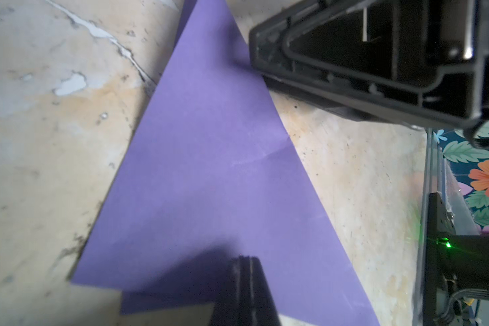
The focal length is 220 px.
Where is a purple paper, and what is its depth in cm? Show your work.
Pixel: (212, 196)
Edge pixels: (84, 249), (294, 148)
Size in pixels = √((294 − 84)² + (249 − 148)²) = 233 px
Real size ≈ 10.9 cm
Distance = focal length × real size ÷ size in pixels = 220 × 10.9 ÷ 233 = 10.3 cm
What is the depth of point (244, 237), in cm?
10.2
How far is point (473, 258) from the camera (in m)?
0.242
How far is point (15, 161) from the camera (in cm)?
6.4
